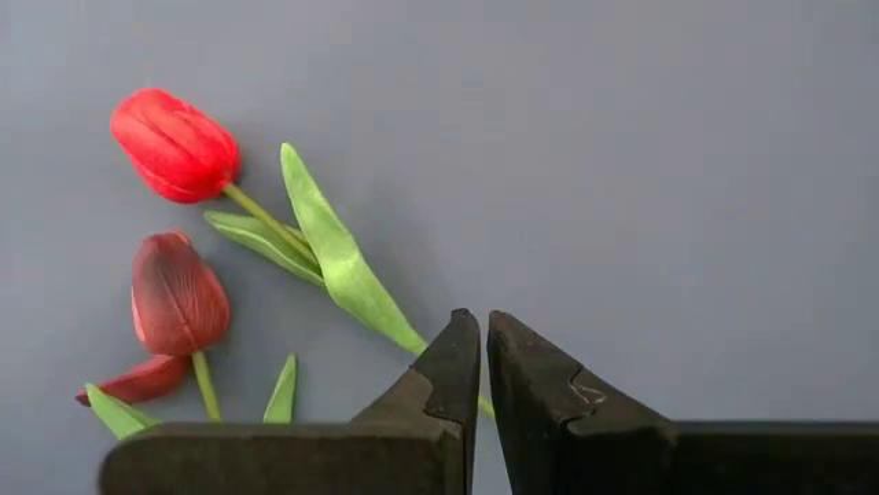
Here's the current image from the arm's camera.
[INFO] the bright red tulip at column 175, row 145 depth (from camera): 0.16 m
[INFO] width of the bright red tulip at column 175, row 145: 0.03 m
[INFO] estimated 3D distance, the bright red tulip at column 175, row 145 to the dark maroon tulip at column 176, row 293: 0.05 m
